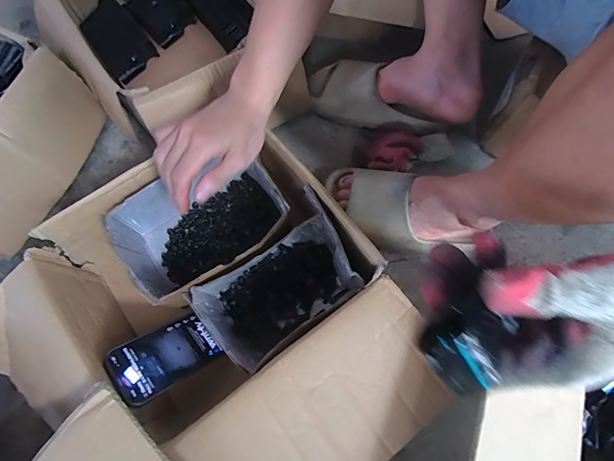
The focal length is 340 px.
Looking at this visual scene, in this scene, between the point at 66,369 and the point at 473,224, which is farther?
the point at 473,224

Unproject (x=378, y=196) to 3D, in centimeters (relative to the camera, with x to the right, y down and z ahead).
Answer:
(10.0, -4.8, 48.2)

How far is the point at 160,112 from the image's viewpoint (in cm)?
48.0

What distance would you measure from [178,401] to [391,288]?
30.0 centimetres

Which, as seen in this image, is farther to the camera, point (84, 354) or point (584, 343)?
point (84, 354)

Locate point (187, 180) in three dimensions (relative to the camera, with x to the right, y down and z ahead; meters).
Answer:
(-0.124, -0.052, 0.357)

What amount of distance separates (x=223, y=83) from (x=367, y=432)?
480 millimetres

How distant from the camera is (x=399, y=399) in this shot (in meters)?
0.339

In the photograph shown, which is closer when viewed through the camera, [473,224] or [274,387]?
[274,387]

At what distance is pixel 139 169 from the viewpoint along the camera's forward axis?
0.441 metres

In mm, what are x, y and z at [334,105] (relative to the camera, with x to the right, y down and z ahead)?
(47, -211, 580)

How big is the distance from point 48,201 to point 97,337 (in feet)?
0.967

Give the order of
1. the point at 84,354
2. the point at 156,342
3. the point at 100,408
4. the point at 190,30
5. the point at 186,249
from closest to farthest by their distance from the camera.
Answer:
the point at 100,408, the point at 84,354, the point at 156,342, the point at 186,249, the point at 190,30

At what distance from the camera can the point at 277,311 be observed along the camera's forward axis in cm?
49.1

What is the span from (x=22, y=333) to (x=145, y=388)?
0.168 metres

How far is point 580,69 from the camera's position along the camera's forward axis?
212mm

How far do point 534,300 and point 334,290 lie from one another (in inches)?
12.62

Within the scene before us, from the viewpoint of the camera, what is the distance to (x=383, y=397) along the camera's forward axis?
33.8 cm

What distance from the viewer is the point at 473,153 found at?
58.3cm

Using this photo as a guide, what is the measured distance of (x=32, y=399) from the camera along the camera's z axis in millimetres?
401

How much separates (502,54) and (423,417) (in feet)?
2.216

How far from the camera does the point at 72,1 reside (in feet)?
2.056

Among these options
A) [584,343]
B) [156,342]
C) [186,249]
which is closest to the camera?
[584,343]
